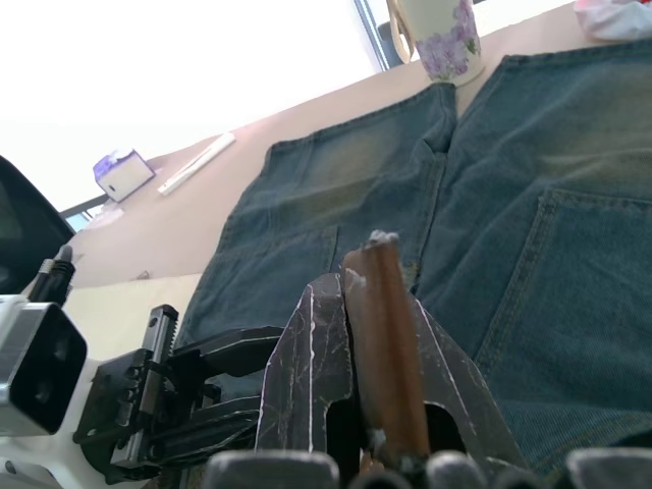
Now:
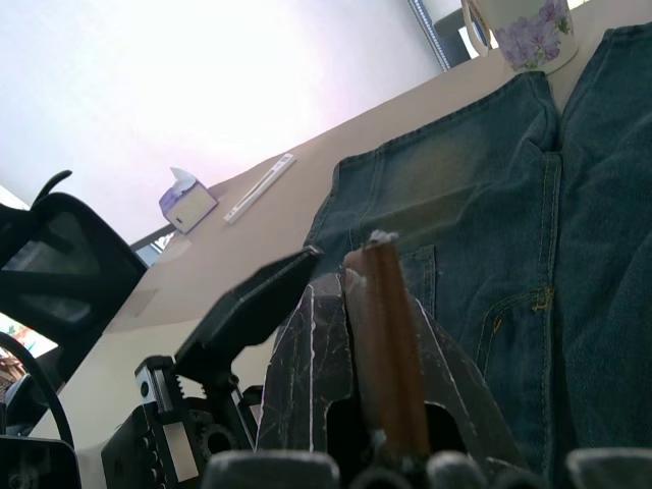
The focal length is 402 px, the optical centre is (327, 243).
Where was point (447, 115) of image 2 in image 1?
[371, 112]
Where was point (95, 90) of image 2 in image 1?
[29, 42]
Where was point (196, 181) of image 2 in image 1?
[133, 151]
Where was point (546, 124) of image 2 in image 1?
[442, 129]
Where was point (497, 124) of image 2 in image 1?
[408, 125]
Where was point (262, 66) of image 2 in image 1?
[211, 44]
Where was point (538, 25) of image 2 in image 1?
[450, 43]
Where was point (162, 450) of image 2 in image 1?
moved
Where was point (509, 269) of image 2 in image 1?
hidden
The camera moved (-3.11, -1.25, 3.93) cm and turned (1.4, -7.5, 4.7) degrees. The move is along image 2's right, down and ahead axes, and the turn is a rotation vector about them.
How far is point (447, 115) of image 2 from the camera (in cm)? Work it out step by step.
In image 1: (371, 112)
Lens distortion: small
Without the rotation = (371, 112) rotated by (-1.4, 7.5, -4.7) degrees = (414, 115)
Shift in x = 414 - 447 = -33 px
Pixels from centre = 414 - 327 = 87 px
Depth = (focal length · move right - pixels from centre · move ahead) / shift = (402 · (-3.11) - 87 · 3.93) / (-33) = (-1250.22 - 341.91) / (-33) = -1592.13 / (-33) = 48.2 cm
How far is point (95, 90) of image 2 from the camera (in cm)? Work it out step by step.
In image 1: (29, 42)
Lens distortion: small
Without the rotation = (29, 42) rotated by (-1.4, 7.5, -4.7) degrees = (93, 91)
Shift in x = 93 - 95 = -2 px, too small to triangulate
Depth by eye ≈ 104.1 cm
